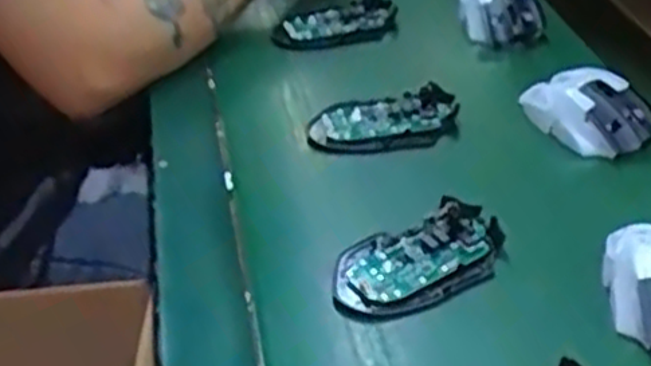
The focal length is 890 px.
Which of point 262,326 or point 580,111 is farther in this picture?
point 580,111

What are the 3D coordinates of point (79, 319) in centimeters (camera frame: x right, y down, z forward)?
(-22.8, 12.9, 85.8)

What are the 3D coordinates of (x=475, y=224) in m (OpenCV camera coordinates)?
(0.098, 0.027, 0.577)

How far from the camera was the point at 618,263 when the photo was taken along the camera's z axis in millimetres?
522

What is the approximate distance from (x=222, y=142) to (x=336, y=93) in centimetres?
10.3

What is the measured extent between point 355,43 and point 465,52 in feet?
0.330

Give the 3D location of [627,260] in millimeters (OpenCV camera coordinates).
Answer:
(179, 46, 513)

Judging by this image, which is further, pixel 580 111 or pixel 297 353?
pixel 580 111

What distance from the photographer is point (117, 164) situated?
97.0cm

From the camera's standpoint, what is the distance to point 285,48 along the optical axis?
2.685 ft

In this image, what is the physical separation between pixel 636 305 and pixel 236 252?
25.4cm

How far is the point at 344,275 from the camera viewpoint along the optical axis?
22.11 inches

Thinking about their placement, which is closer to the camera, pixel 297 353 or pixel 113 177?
pixel 297 353

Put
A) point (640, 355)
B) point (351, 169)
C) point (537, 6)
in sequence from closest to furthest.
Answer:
point (640, 355) < point (351, 169) < point (537, 6)

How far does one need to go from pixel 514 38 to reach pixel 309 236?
282mm

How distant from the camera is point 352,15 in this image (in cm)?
83.3

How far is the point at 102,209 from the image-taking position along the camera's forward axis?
3.026 feet

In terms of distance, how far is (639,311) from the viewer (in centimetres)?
48.5

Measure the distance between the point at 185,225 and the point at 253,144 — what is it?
0.100 m

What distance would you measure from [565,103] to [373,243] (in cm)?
19.6

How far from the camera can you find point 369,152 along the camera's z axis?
2.220ft

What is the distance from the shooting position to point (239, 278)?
570 mm

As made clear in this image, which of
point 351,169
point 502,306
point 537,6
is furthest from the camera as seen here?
point 537,6
